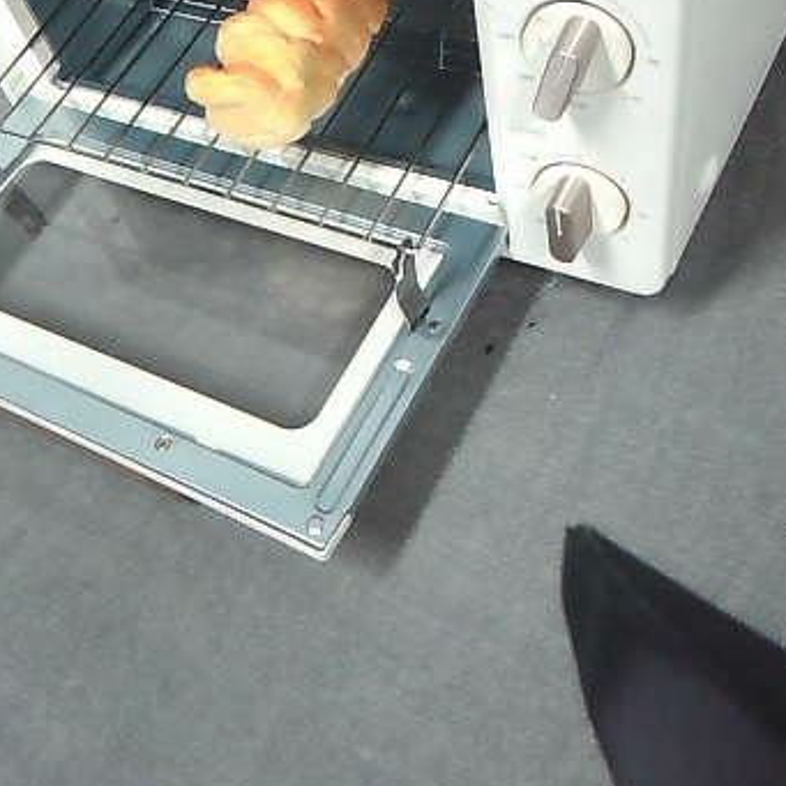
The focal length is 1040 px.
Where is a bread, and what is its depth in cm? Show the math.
Position in the image: (291, 47)
Edge pixels: (251, 1), (348, 75)
Apparent span = sqrt((348 - 251)^2 + (75 - 1)^2) = 122 px
Real span ≈ 5.1 cm
Distance from the camera = focal length * real span / apparent span = 1040 * 5.1 / 122 = 43.5 cm
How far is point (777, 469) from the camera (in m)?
0.395
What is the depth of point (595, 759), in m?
0.354
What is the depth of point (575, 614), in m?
0.117
